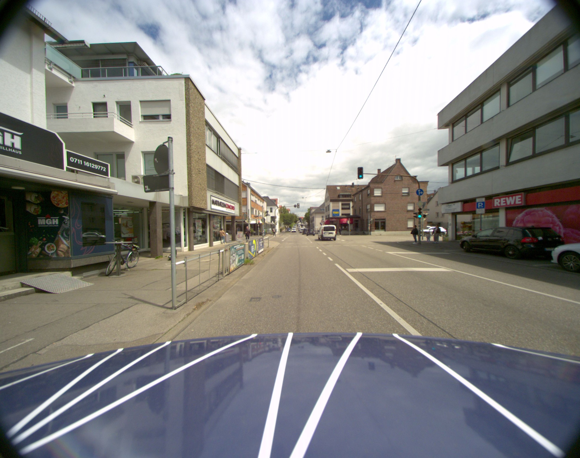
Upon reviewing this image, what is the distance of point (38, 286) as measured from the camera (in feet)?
16.9

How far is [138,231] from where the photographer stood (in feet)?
41.5

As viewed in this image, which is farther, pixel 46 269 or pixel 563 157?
pixel 563 157

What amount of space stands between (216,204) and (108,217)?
32.3ft

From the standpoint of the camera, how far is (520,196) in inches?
475

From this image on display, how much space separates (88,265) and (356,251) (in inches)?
495

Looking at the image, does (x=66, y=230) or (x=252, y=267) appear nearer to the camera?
(x=66, y=230)

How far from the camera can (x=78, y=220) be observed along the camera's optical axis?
611 cm

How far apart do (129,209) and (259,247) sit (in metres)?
8.32

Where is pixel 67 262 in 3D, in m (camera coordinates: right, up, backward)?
(-6.37, -0.88, -5.81)

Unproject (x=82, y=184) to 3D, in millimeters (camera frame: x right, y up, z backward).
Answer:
(-6350, 1415, -6191)

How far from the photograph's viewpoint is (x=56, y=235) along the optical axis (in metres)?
5.78

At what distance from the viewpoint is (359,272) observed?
732 cm

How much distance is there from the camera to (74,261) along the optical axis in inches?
235

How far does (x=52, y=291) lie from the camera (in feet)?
16.8

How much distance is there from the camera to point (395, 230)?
3893cm

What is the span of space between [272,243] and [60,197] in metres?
17.1

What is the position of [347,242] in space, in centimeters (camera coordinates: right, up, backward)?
(601, -117, -2182)

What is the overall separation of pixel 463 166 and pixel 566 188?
9.35 meters

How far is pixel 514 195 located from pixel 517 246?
588 centimetres

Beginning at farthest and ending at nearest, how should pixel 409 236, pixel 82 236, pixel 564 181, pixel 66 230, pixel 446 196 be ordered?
pixel 409 236 > pixel 446 196 > pixel 564 181 > pixel 82 236 > pixel 66 230

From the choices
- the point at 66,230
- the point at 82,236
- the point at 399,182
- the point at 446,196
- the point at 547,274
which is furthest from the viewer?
the point at 399,182
